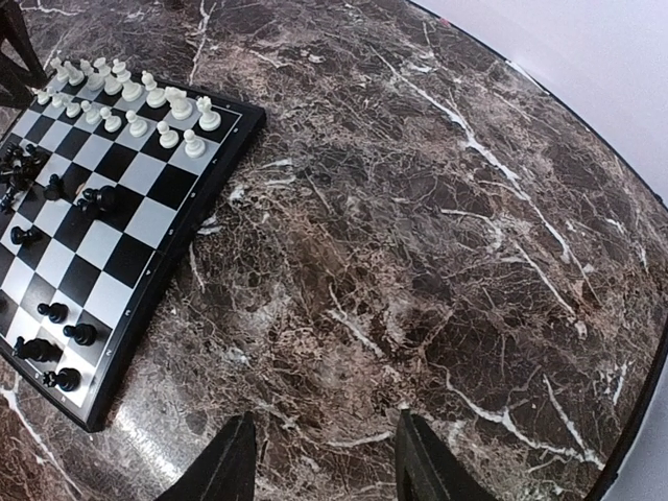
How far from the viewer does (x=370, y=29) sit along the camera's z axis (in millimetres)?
338

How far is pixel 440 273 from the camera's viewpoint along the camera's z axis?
25.3cm

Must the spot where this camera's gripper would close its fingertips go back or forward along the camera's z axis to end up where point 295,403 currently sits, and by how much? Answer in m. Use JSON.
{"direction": "forward", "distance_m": 0.127}

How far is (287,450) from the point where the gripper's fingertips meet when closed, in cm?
14.3

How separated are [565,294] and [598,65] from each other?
26.4 cm

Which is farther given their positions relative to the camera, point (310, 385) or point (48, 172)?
point (48, 172)

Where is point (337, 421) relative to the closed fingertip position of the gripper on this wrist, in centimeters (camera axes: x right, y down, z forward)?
(0.8, 6.0, 12.4)

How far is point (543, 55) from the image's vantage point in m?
0.32

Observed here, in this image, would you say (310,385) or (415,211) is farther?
(415,211)

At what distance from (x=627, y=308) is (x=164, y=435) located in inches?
15.90

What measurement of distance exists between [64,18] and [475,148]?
0.59 metres

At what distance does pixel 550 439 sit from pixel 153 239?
1.103 ft

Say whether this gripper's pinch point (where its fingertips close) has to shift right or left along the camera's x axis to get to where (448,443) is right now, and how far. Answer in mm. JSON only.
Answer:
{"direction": "right", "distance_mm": 86}

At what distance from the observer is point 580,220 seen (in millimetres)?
275

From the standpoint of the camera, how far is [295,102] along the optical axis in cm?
29.8

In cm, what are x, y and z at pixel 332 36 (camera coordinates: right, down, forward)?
(0.9, -22.7, 33.1)

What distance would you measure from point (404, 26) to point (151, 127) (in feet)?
0.95

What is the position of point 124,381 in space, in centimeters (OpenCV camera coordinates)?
(-14.3, 9.3, 21.8)

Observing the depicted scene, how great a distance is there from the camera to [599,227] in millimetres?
274

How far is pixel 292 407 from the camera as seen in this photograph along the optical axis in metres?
0.22

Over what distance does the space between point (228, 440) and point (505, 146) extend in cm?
32.4

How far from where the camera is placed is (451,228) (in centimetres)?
26.5

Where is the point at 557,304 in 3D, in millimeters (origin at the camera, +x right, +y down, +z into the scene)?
(191, 43, 248)

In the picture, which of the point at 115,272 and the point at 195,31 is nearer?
the point at 115,272

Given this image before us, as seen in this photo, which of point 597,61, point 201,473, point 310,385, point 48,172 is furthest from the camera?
point 597,61

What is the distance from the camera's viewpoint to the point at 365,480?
205 millimetres

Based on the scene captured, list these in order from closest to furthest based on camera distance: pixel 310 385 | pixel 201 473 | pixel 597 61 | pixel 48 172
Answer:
pixel 201 473 < pixel 310 385 < pixel 48 172 < pixel 597 61
